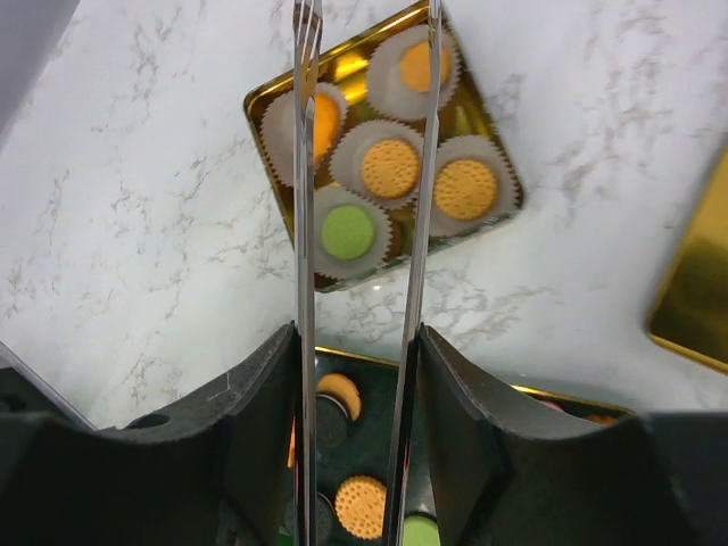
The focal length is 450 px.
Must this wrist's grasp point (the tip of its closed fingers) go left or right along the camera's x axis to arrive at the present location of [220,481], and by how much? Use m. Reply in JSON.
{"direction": "left", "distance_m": 0.019}

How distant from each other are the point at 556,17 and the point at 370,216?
0.706ft

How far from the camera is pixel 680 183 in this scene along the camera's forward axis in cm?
32.4

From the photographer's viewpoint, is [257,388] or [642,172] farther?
[642,172]

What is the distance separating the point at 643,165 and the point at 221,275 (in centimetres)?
36.0

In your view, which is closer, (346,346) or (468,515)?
(468,515)

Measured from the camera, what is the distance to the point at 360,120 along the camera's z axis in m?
0.36

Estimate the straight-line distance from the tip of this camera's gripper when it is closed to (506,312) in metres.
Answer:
0.23

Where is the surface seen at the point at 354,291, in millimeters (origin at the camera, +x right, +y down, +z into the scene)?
(-7, 15, 381)

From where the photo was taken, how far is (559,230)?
0.34 m

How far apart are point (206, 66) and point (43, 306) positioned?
0.30 meters

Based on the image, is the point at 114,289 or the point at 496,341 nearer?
the point at 496,341

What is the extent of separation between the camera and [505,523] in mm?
64

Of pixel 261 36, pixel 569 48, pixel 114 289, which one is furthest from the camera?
pixel 114 289

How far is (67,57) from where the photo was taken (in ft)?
1.51

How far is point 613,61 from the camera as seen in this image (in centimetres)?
33.7

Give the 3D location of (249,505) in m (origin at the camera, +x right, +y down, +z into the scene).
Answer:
(-0.021, 0.043, 0.082)

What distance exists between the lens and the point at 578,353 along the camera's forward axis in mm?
338

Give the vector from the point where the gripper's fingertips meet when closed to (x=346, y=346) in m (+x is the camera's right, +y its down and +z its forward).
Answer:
(-0.012, 0.041, 0.232)

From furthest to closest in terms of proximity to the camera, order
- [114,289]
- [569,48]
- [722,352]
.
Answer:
1. [114,289]
2. [569,48]
3. [722,352]

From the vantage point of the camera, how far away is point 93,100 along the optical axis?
45.2 cm

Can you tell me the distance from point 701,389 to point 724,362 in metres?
0.03

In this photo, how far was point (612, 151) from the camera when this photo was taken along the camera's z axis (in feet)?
1.10

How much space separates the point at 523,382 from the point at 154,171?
388 millimetres

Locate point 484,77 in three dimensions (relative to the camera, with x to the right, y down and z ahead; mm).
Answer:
(99, -160, 360)

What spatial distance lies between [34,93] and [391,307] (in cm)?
44.7

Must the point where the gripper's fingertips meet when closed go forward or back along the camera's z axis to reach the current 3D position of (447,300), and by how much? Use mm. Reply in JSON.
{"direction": "forward", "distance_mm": 213}
